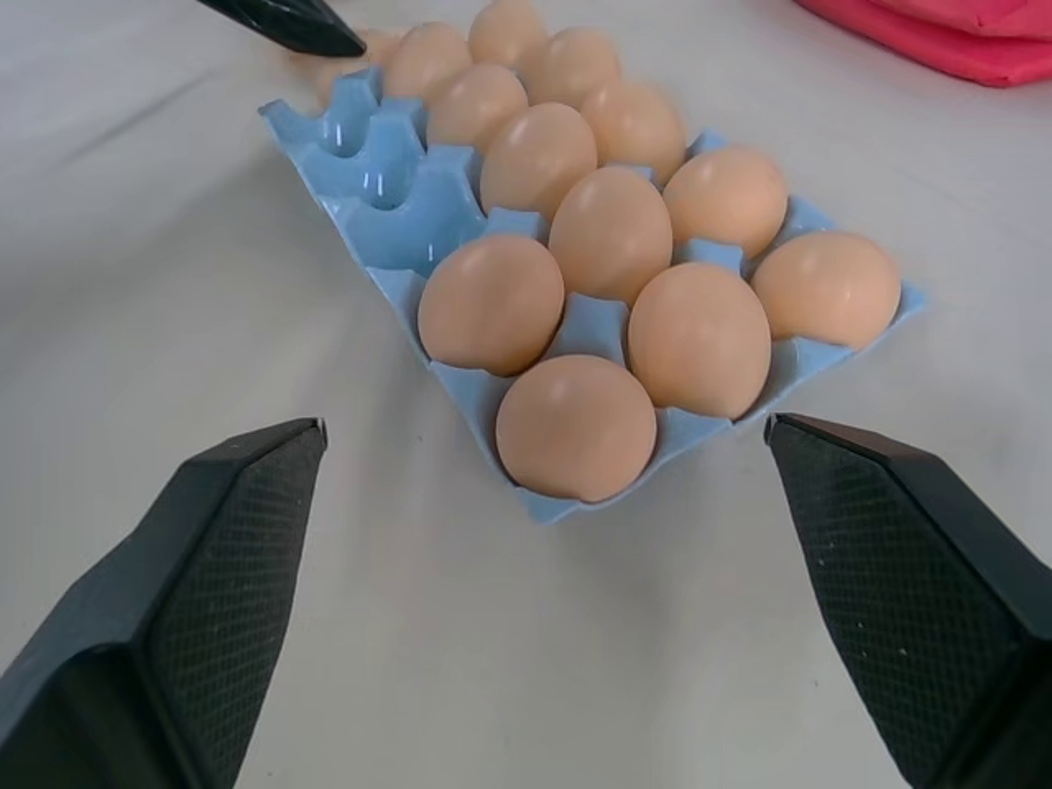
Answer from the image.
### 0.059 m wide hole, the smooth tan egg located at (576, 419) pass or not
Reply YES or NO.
YES

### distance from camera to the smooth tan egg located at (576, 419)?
11 cm

